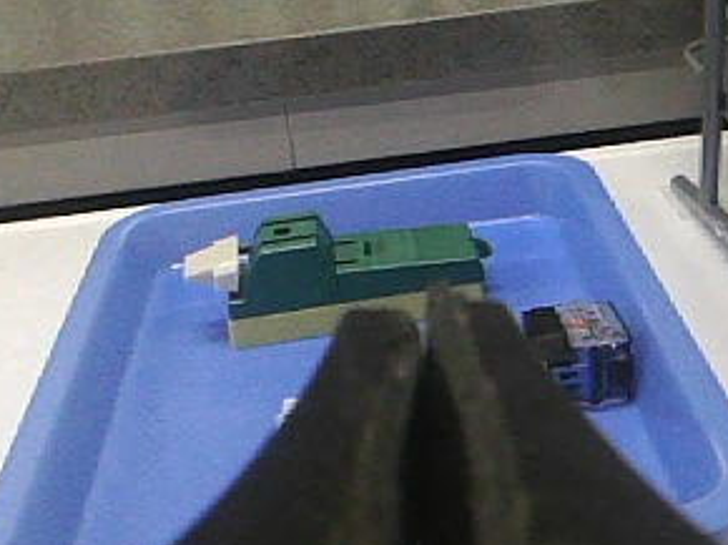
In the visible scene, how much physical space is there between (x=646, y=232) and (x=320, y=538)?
0.58 meters

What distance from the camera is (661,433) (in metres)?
0.47

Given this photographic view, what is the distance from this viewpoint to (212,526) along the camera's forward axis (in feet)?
0.28

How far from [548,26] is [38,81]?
30.5 centimetres

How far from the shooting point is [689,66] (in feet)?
2.41

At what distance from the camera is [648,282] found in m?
0.53

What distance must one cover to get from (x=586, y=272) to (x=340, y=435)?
512 millimetres

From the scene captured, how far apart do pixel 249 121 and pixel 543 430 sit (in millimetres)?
670

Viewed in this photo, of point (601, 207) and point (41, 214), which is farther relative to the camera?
point (41, 214)

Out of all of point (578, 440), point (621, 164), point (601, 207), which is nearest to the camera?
point (578, 440)

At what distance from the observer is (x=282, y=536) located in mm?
83

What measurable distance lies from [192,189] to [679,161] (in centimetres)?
29.8

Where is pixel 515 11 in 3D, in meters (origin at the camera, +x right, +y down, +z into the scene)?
(0.090, -0.154, 0.715)

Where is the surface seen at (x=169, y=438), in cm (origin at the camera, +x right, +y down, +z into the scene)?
(-7.9, 6.6, 52.4)

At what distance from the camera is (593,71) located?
73.7cm

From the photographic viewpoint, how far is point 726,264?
0.60 m

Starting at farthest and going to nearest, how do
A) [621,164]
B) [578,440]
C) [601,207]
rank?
[621,164]
[601,207]
[578,440]

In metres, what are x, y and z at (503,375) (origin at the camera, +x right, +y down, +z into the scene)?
(0.012, 0.008, 0.103)

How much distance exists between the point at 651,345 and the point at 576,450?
1.360ft

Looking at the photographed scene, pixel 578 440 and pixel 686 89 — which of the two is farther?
pixel 686 89

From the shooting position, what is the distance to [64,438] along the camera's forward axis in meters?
0.50

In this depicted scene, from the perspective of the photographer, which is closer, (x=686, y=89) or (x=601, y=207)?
(x=601, y=207)

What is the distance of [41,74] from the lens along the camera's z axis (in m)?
0.73
